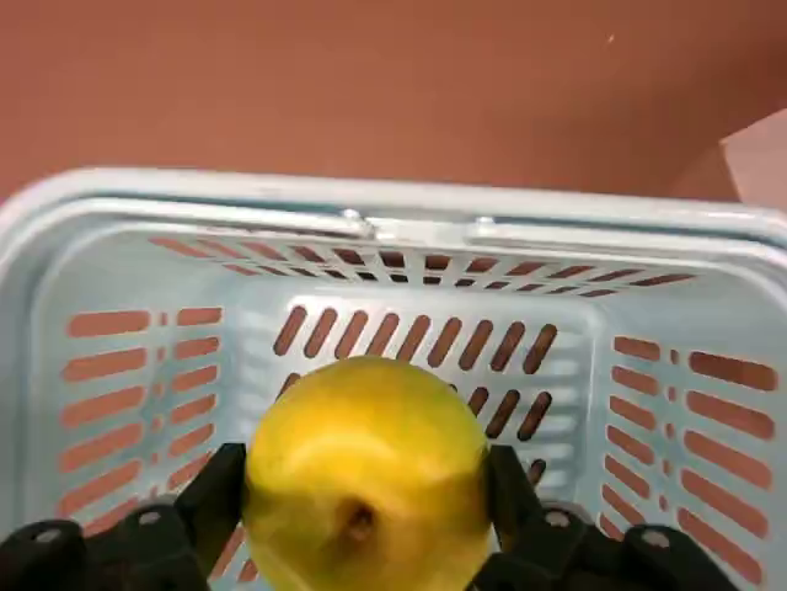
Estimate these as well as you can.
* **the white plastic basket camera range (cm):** 28.6
